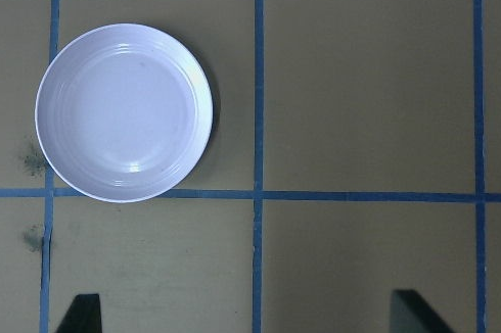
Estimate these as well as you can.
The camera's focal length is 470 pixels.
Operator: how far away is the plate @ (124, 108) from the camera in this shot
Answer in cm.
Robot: 52.9
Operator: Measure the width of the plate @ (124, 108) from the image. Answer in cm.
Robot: 19.1
